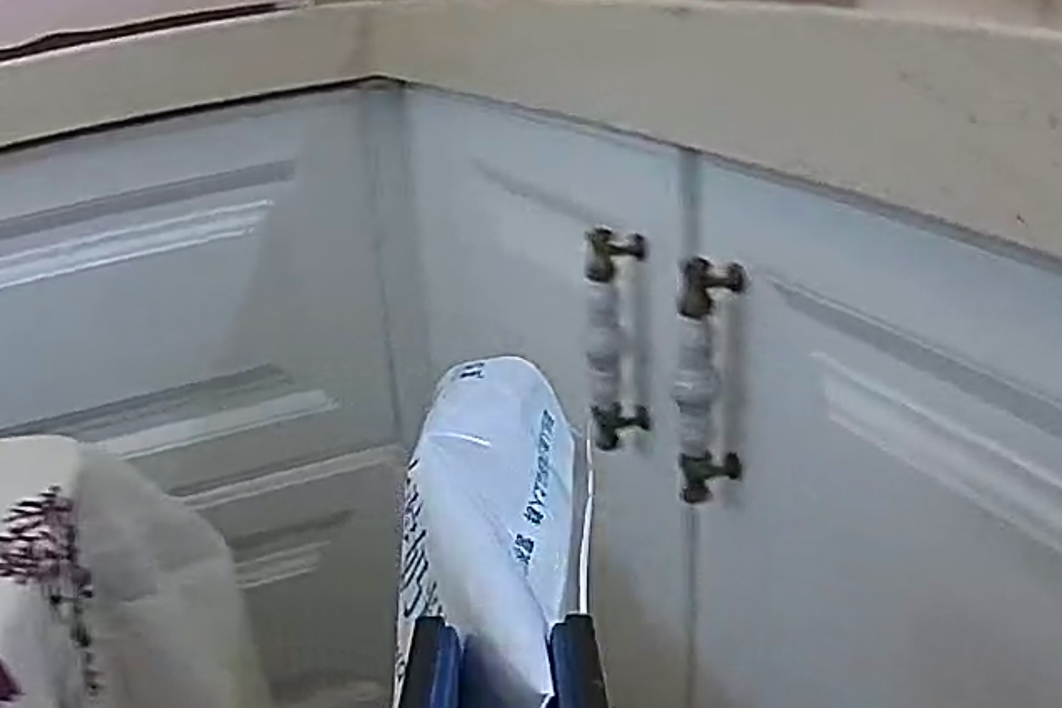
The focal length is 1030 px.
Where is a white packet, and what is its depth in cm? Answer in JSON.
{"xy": [497, 512], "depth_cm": 13.3}
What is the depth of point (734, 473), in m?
0.47
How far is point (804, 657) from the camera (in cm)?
45.6
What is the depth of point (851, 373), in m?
0.39
